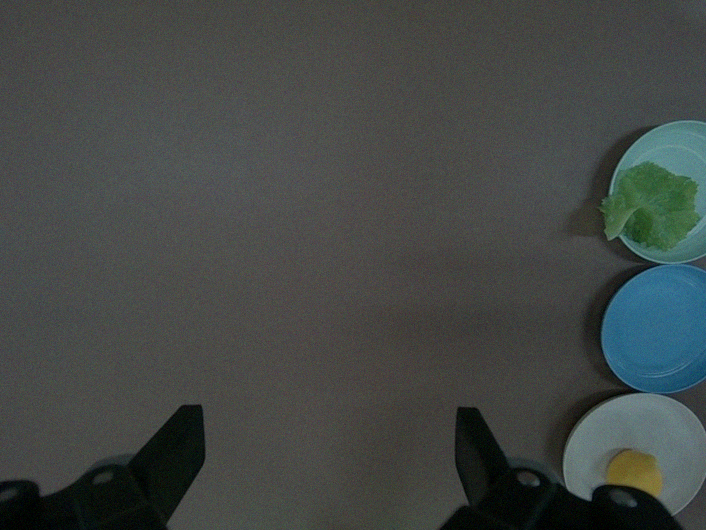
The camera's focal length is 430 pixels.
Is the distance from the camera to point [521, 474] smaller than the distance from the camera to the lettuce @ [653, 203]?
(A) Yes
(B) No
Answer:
(A)
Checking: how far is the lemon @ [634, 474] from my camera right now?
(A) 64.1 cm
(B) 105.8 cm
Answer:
(A)
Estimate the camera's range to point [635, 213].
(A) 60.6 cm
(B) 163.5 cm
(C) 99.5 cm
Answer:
(A)
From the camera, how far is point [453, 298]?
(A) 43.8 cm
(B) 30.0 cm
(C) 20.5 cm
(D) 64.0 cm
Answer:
(D)
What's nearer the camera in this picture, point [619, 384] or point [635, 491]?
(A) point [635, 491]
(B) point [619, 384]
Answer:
(A)
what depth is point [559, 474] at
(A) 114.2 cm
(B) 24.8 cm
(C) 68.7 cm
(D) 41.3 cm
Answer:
(C)
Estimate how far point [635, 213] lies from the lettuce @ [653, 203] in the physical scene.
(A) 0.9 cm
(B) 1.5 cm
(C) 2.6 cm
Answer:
(C)
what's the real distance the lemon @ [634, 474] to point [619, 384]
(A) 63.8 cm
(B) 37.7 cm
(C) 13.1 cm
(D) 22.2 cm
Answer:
(C)
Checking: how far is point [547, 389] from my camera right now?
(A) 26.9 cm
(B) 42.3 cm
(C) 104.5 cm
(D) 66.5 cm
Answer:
(D)
